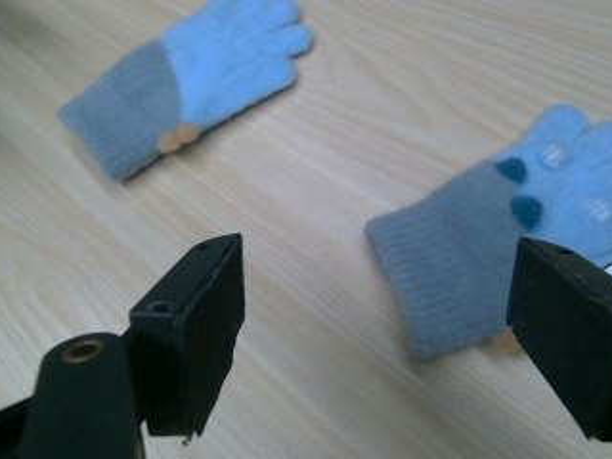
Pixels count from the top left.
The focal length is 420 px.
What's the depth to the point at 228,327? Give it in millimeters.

The point at 228,327 sits about 88 mm away.

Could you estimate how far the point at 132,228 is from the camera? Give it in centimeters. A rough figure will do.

Depth: 19 cm.

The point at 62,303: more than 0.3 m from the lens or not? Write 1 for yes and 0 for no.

0

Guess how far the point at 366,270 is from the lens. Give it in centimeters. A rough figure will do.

About 17 cm from the camera.

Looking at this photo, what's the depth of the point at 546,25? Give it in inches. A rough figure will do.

Roughly 8 in.

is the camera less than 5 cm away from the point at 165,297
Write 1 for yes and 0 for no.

0

